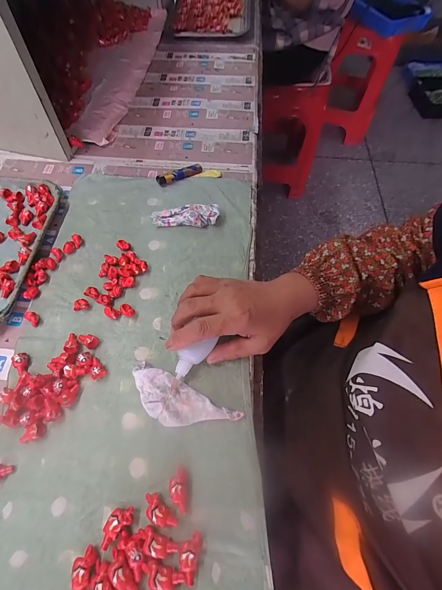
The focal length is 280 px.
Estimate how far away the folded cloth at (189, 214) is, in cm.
43.5
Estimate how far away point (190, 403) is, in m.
0.31
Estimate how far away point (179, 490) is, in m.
0.27
